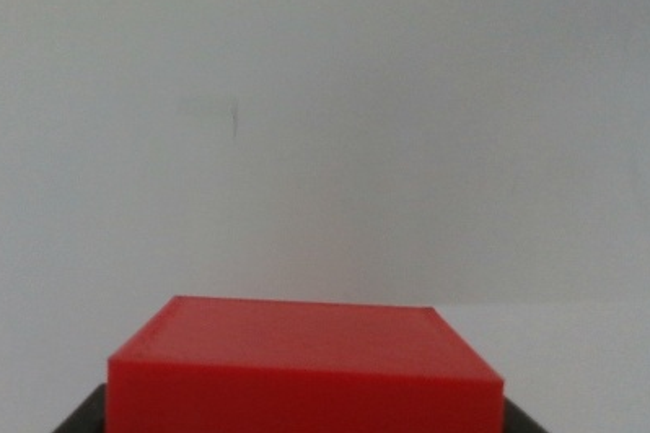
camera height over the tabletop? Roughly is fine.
It's 182 mm up.
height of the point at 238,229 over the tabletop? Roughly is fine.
It's 0 mm up.
